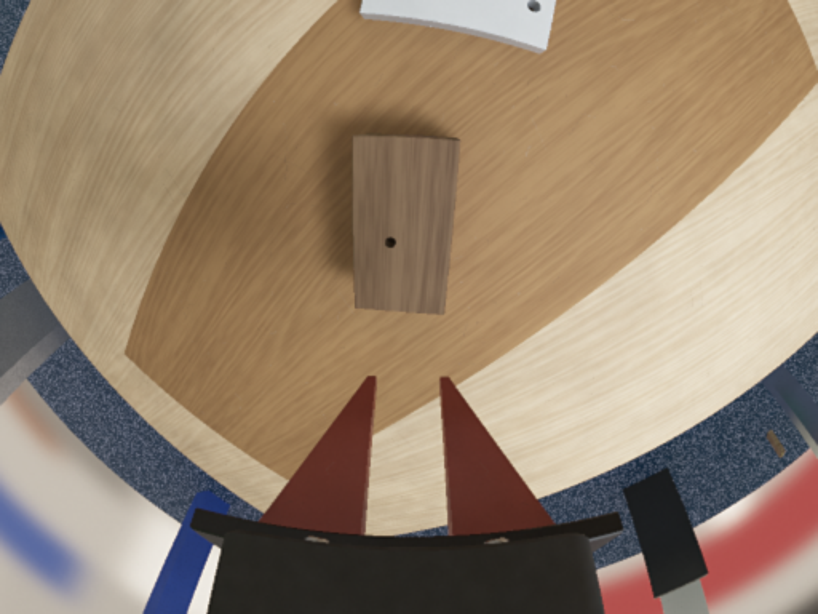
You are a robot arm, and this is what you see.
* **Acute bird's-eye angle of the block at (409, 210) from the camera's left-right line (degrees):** 88
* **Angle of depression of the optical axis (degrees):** 60
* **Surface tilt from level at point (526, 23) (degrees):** 0
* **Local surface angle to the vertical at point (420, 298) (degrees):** 90
